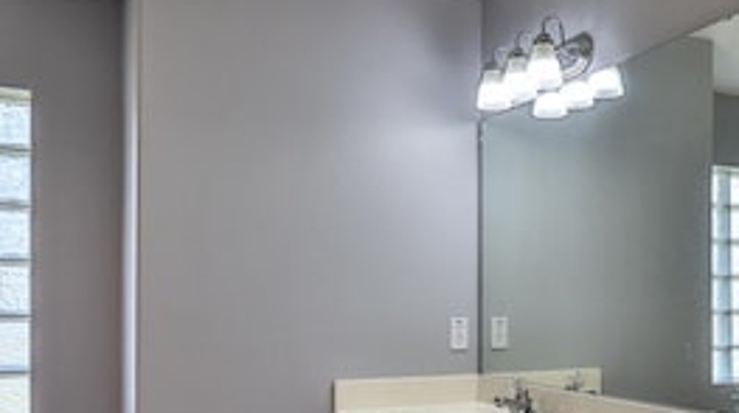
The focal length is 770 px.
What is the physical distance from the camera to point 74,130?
2948 mm

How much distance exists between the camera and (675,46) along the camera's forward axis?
1934 millimetres

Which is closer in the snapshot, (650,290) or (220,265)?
(650,290)

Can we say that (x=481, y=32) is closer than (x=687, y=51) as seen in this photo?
No

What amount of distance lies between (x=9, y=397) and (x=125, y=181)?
0.84m

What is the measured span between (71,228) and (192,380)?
0.84m

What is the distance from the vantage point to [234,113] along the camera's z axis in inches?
99.5

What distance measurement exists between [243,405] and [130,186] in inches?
30.4

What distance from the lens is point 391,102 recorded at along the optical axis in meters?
2.70

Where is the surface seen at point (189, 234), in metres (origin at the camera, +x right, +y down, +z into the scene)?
(-0.52, 0.10, 2.44)

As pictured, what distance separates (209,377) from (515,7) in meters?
1.56

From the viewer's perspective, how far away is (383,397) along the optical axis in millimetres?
2557

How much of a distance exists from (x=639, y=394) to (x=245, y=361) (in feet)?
3.96

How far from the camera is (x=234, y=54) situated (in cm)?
256

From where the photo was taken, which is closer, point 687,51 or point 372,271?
point 687,51

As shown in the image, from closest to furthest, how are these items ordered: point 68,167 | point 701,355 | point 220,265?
1. point 701,355
2. point 220,265
3. point 68,167

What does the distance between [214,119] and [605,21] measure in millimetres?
1209

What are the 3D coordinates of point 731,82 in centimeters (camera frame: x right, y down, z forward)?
(85, -29, 174)

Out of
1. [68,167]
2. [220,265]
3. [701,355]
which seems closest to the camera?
[701,355]

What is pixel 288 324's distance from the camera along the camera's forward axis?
2497mm

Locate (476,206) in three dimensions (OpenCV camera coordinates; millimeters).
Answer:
(393, 5, 2750)

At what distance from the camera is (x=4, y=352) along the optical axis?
2.83 metres

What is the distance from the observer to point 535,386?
95.4 inches
